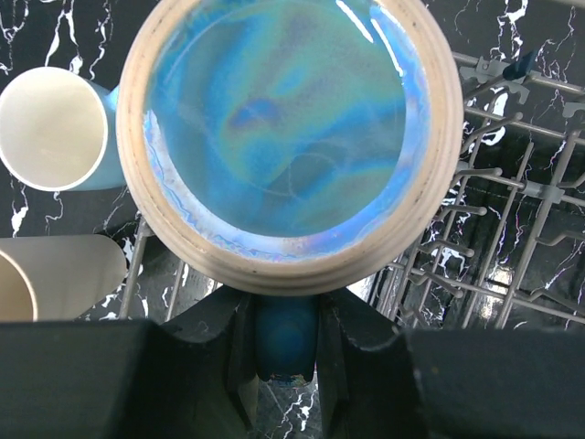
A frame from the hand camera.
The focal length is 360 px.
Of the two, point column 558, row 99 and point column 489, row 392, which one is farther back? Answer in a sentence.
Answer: My answer is point column 558, row 99.
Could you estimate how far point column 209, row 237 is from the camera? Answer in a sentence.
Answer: The depth is 8.8 centimetres.
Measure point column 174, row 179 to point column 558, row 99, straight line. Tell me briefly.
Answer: Roughly 34.3 centimetres in a straight line.
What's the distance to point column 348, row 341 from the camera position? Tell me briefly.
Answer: About 6.6 centimetres.
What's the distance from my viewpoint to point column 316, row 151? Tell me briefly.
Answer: Looks like 8.8 centimetres.
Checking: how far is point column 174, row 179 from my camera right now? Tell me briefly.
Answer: 9.1 centimetres from the camera.
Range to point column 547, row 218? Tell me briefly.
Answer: Roughly 31.1 centimetres.
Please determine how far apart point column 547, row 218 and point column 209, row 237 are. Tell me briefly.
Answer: Somewhere around 33.1 centimetres.
